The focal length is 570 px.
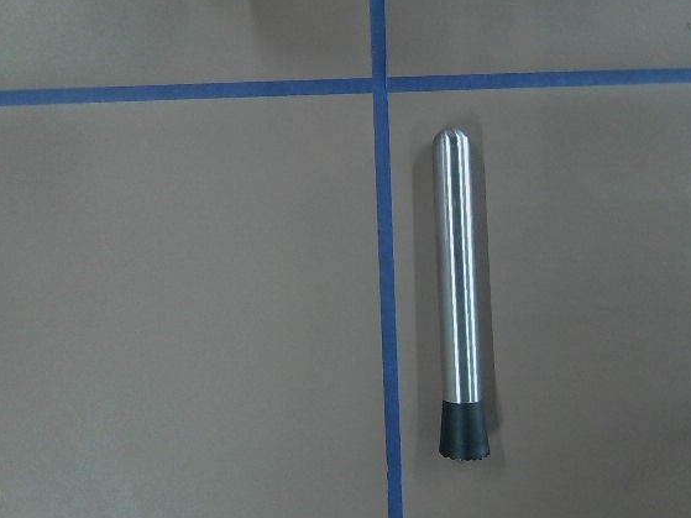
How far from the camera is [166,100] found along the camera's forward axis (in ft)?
1.232

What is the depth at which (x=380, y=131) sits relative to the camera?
0.377 metres

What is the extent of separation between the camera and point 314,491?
1.252 feet

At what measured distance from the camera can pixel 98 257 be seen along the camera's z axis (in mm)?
377

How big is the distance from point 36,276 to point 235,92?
0.177 m

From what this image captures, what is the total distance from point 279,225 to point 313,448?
0.149 metres

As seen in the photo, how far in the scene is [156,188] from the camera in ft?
1.236

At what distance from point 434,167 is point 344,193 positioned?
0.061 metres

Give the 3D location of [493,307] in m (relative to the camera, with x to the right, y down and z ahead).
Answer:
(0.098, 0.032, 0.380)

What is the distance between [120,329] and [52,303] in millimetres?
47

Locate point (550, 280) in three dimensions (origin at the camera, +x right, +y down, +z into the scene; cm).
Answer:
(13.6, 1.4, 38.0)

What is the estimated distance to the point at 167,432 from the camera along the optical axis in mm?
380

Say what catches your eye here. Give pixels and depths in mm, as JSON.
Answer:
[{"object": "steel muddler", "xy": [459, 299], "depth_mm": 365}]

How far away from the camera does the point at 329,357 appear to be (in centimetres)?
38.0

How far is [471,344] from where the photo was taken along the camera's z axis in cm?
36.5
